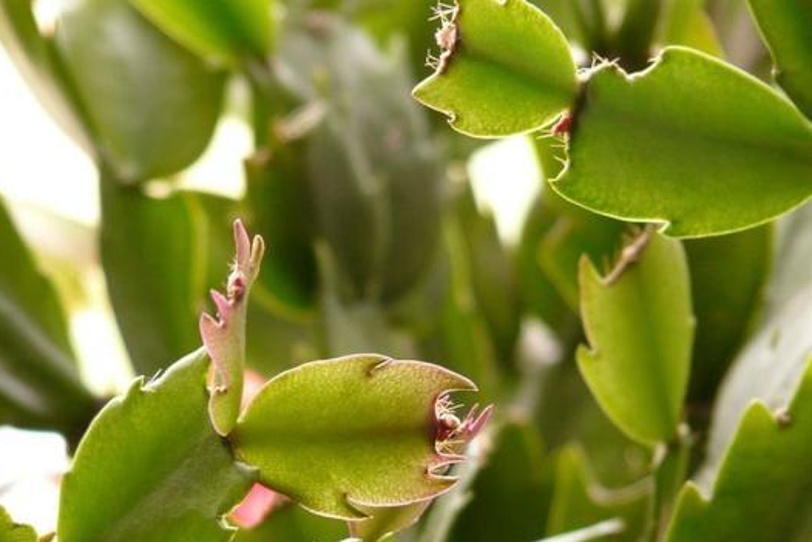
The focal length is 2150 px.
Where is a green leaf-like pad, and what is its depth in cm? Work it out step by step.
Pixel: (351, 434)
Endpoints: (233, 443), (474, 388)
Apparent size = sqrt((474 - 233)**2 + (443 - 388)**2) = 247 px
Real size ~ 3.3 cm
Depth = focal length * real size / apparent size = 2150 * 3.3 / 247 = 28.7 cm
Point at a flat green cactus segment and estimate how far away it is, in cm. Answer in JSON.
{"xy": [147, 487], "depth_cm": 29.3}
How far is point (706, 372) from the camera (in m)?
0.421
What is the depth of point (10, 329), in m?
0.410
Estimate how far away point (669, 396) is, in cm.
34.8
